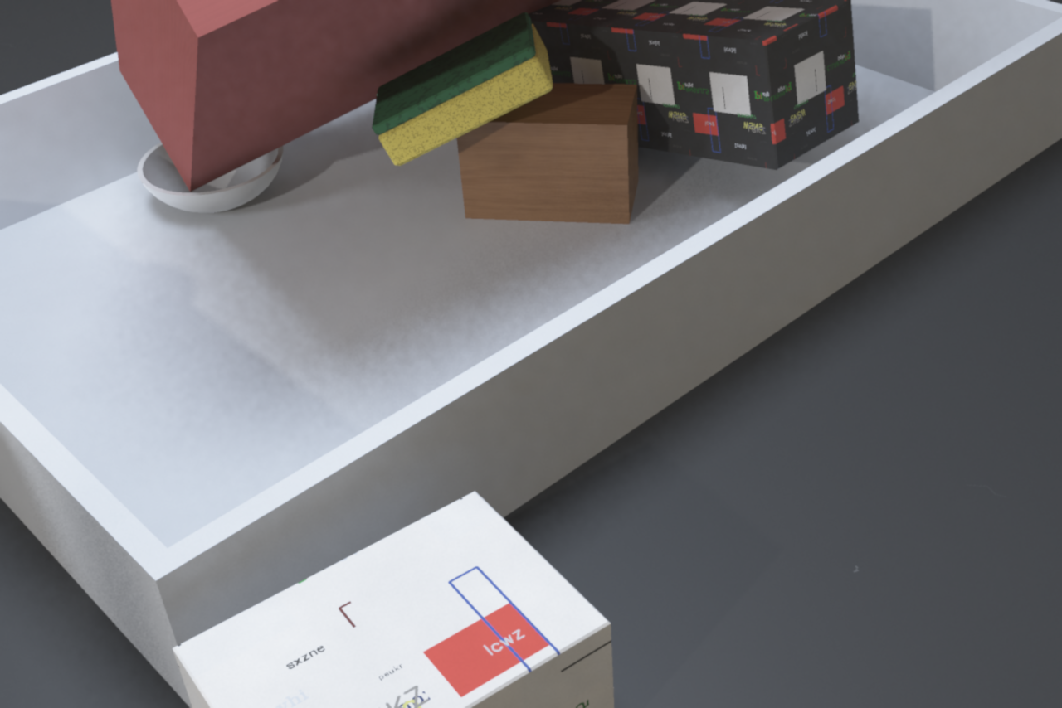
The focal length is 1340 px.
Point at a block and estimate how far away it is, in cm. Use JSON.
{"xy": [556, 158], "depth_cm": 72.5}
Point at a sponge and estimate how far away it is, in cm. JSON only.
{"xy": [461, 89], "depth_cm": 68.5}
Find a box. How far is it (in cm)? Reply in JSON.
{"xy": [715, 70], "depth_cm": 70.3}
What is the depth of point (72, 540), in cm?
52.2
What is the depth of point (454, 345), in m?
0.663
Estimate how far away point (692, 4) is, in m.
0.759
